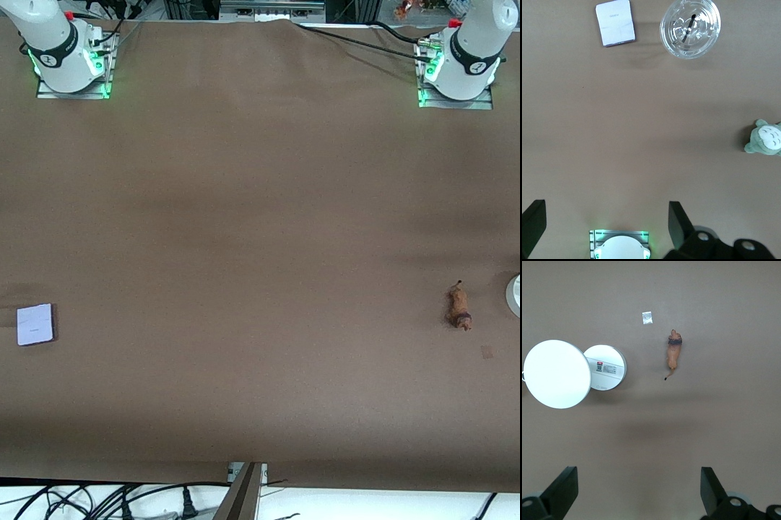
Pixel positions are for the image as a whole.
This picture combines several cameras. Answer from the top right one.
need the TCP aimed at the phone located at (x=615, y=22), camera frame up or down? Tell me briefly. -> It has to go up to point at the phone located at (x=615, y=22).
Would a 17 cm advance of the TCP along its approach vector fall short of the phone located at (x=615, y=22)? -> yes
